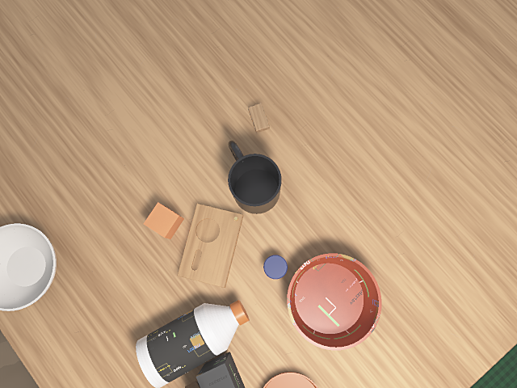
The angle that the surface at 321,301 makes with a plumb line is 90°.
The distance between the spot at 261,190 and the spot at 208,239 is 10.3 cm.
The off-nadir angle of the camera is 10°.
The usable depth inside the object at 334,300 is 4.6 cm.
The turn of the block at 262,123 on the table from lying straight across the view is 71°.
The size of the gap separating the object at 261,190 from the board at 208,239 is 0.7 cm.
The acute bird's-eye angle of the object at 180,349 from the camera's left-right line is 29°.
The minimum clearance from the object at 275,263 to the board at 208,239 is 4.5 cm.
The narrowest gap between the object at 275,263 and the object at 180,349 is 4.9 cm.
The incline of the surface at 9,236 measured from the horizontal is 47°.
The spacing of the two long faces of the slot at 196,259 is 0.9 cm.
